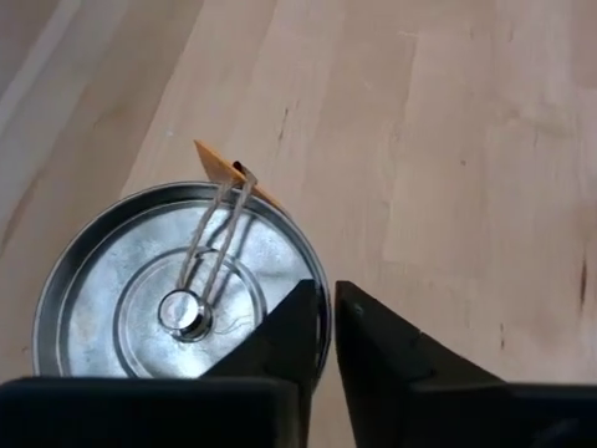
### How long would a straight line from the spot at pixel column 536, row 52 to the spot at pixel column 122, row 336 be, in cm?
26.8 centimeters.

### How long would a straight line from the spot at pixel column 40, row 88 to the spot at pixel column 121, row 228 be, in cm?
15.9 centimeters.

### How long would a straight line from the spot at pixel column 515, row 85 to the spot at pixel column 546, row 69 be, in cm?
2.3 centimeters.

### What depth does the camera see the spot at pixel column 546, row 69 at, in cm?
24.0 centimeters.

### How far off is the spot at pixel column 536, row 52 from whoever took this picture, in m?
0.243 meters.

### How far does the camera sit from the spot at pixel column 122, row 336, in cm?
11.5 centimeters.

